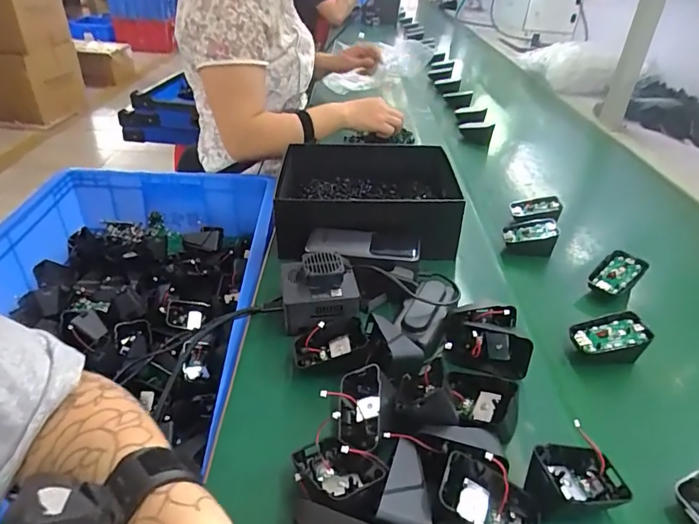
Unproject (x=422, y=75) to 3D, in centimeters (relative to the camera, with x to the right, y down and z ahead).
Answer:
(23.2, -59.5, 151.1)

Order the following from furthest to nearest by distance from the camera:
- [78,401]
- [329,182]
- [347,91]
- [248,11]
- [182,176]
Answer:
[347,91] > [182,176] > [248,11] > [329,182] > [78,401]

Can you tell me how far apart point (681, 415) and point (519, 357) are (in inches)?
21.32

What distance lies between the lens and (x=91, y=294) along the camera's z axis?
747 millimetres

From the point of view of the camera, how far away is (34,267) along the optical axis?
0.76m

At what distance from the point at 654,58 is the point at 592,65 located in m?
0.20

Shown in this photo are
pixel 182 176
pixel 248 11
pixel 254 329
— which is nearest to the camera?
pixel 254 329

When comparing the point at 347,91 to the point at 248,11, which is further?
the point at 347,91

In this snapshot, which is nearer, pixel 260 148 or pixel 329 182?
pixel 329 182

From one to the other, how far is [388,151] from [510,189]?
27.4 centimetres

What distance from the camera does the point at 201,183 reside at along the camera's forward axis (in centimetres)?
89.1

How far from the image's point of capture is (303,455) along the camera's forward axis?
363mm

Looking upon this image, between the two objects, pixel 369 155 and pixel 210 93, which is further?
pixel 210 93

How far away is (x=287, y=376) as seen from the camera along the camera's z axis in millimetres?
450

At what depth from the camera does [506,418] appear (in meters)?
0.37

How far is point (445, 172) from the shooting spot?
0.71m

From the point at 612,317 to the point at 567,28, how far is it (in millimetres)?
2195

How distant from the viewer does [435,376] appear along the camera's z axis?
16.67 inches

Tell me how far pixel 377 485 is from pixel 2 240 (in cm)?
67.8

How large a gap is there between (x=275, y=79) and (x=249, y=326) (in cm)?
57.1

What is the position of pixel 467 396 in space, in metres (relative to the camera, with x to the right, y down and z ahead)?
(0.104, 0.118, 0.414)

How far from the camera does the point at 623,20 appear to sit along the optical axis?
1.70 m

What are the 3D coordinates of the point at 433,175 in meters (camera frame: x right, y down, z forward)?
(0.127, -0.131, 0.717)
